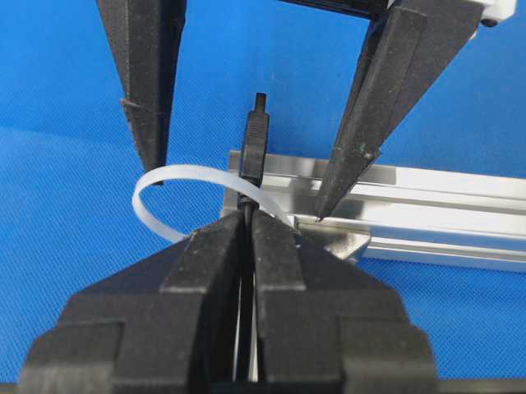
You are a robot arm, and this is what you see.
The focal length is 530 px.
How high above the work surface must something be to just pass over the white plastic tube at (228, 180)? Measured up from the work surface, the highest point of the white plastic tube at (228, 180) is at 8.0 cm.
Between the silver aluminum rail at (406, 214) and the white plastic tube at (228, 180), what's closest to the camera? From the camera's viewpoint, the closer of the silver aluminum rail at (406, 214) and the white plastic tube at (228, 180) is the white plastic tube.
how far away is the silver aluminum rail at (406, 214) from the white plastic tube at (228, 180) The direct distance between the white plastic tube at (228, 180) and the silver aluminum rail at (406, 214) works out to 8.6 cm.
